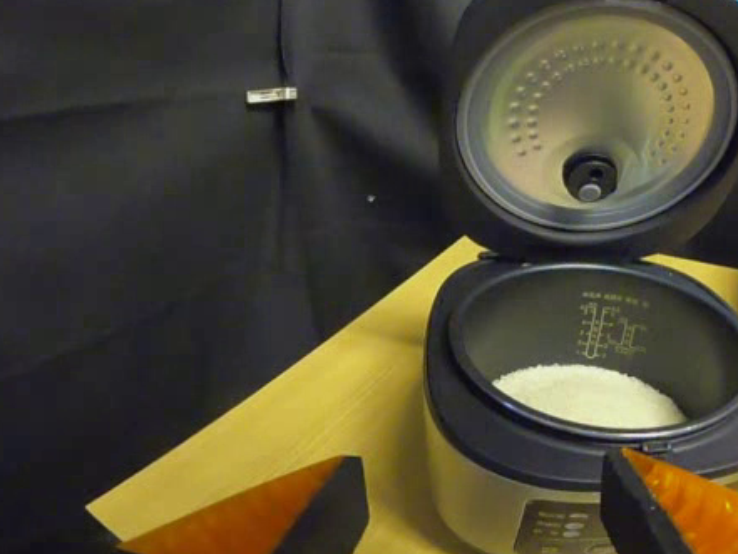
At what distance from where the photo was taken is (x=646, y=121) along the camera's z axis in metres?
0.32

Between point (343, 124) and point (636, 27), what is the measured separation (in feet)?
2.50

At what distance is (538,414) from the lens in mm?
254

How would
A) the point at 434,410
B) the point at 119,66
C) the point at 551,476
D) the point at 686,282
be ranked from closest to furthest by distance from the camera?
1. the point at 551,476
2. the point at 434,410
3. the point at 686,282
4. the point at 119,66

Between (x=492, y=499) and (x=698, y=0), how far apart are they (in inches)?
13.55

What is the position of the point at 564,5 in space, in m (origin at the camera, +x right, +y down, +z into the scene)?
(0.109, -0.180, 0.260)

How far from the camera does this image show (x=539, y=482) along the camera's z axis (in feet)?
0.74

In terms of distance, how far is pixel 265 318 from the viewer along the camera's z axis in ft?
3.59

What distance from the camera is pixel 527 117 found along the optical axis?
0.34 m

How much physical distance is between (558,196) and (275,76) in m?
0.74

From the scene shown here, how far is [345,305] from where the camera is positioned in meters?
1.14

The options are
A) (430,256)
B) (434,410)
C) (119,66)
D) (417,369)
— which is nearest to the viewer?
(434,410)

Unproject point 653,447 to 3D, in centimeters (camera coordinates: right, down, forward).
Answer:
(13.5, 10.2, 22.9)

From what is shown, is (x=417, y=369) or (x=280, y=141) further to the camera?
(x=280, y=141)

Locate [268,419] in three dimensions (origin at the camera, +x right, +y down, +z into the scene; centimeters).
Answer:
(-9.7, 14.9, 47.7)

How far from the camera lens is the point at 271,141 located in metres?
0.99

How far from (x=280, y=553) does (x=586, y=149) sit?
1.164 ft

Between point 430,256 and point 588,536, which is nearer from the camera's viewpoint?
point 588,536

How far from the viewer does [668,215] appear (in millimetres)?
365

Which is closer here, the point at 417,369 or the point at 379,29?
the point at 417,369

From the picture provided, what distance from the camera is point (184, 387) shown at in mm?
953

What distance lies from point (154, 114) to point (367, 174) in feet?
1.41
